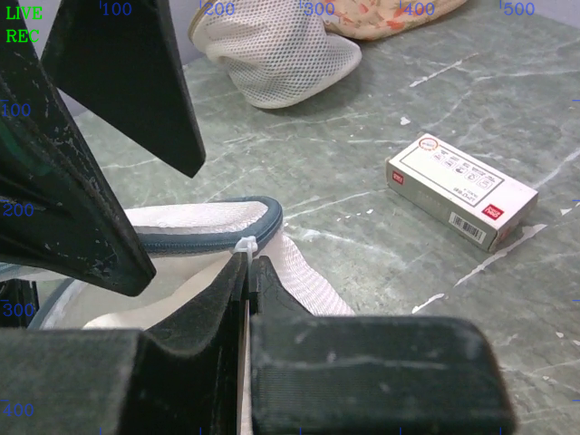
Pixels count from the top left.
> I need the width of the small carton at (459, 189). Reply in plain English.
The physical width of the small carton at (459, 189) comes out to 6.2 cm.
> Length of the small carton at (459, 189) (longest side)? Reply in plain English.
The longest measurement of the small carton at (459, 189) is around 11.5 cm.
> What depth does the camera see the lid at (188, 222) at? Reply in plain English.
From the viewpoint of this photo, the lid at (188, 222) is 15.4 cm away.
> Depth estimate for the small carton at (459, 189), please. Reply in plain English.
Measured from the camera, the small carton at (459, 189) is 33.1 cm away.
